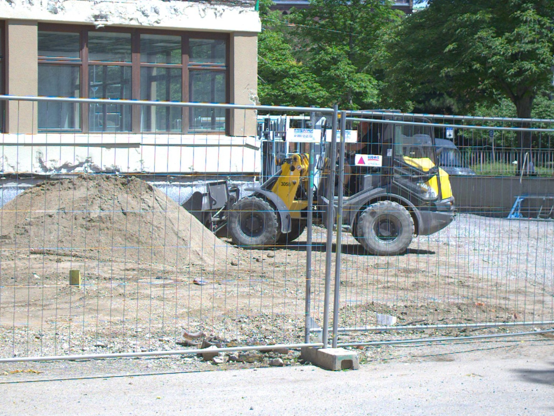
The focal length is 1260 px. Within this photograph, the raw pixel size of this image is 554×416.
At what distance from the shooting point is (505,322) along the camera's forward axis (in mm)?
12718

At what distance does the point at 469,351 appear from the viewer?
1089cm

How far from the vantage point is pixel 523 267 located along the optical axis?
19.8 m

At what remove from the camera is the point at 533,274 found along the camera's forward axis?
1865 cm

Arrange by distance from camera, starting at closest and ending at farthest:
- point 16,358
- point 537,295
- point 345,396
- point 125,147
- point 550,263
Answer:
point 345,396, point 16,358, point 537,295, point 550,263, point 125,147

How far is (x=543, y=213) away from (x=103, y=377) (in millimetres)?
28190

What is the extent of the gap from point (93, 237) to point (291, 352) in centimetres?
984

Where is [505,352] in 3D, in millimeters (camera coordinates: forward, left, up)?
(10763, -1944, -1222)

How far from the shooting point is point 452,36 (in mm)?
41122

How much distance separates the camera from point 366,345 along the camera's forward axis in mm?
10913

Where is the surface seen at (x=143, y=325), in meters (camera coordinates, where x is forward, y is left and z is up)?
(11.97, 1.27, -1.12)

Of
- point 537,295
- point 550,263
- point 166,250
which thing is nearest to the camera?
point 537,295

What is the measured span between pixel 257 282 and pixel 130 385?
6990mm

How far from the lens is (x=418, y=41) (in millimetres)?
41379

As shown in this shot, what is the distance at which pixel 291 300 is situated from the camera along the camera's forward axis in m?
14.3

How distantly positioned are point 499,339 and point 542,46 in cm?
2884

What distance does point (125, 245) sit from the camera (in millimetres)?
18807

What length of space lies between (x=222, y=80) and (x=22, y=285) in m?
16.9

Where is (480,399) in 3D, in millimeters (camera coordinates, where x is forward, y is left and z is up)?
(8753, -1409, -1318)

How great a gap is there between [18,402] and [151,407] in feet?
2.86

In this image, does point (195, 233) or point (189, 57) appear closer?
point (195, 233)

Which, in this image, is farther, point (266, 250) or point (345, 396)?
point (266, 250)

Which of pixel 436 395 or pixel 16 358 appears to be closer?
pixel 436 395
